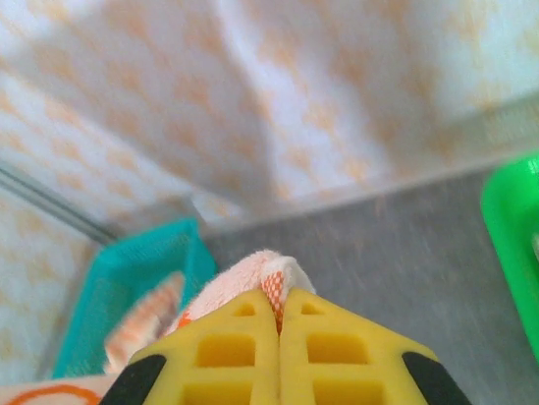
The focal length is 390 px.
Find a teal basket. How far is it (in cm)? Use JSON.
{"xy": [130, 267], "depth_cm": 75.2}
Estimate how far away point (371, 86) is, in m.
0.51
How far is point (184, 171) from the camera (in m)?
0.68
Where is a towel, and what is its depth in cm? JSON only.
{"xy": [269, 271], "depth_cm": 9.6}
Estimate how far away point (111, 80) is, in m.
0.54
